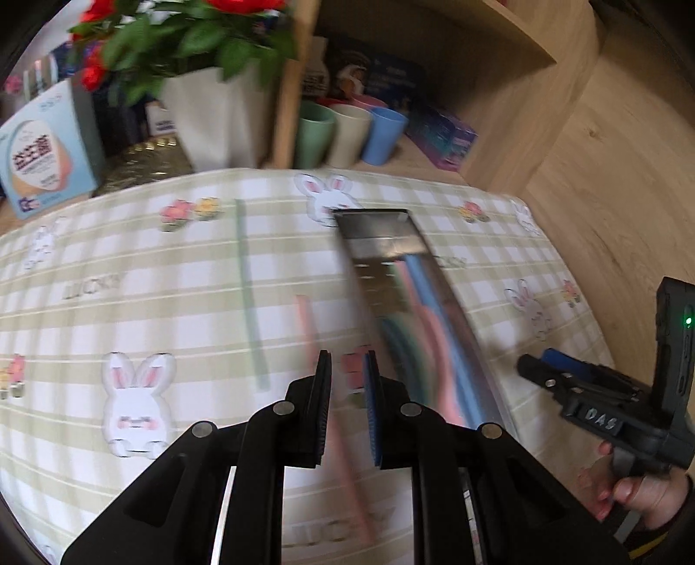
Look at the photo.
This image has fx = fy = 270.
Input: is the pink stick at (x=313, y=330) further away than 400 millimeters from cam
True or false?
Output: False
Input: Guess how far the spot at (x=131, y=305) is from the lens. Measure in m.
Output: About 0.20 meters
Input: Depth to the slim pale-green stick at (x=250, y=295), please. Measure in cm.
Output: About 24 centimeters
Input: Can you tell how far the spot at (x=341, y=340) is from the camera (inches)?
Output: About 9 inches
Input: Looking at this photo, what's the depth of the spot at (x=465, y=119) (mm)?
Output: About 480 millimeters
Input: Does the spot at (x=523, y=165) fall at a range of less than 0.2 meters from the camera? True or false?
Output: False
